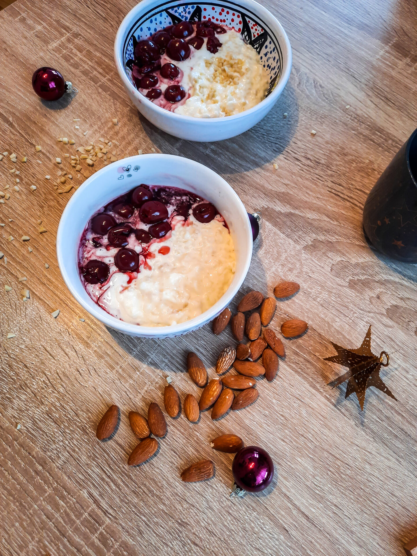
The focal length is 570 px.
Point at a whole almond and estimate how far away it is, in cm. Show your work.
Position in the image: (197, 369)
Edge pixels: (189, 352), (203, 386)
Apparent size = sqrt((203 - 189)**2 + (386 - 352)**2) = 37 px
True size ~ 2.8 cm
Depth = focal length * true size / apparent size = 570 * 2.8 / 37 = 43.1 cm
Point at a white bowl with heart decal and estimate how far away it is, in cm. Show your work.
Position in the image: (123, 184)
Edge pixels: (56, 242), (247, 214)
Apparent size = sqrt((247 - 56)**2 + (242 - 214)**2) = 193 px
True size ~ 14.1 cm
Depth = focal length * true size / apparent size = 570 * 14.1 / 193 = 41.6 cm
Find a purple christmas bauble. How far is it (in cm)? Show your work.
Position in the image: (252, 468)
Edge pixels: (250, 446), (254, 491)
Apparent size = sqrt((254 - 250)**2 + (491 - 446)**2) = 45 px
True size ~ 3.3 cm
Depth = focal length * true size / apparent size = 570 * 3.3 / 45 = 41.8 cm
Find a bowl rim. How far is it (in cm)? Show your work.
Position in the image: (138, 328)
Edge pixels: (81, 184), (206, 321)
Apparent size = sqrt((206 - 81)**2 + (321 - 184)**2) = 185 px
True size ~ 12.5 cm
Depth = focal length * true size / apparent size = 570 * 12.5 / 185 = 38.5 cm
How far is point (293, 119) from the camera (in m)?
0.513
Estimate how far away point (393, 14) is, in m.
0.554
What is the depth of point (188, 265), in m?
0.421
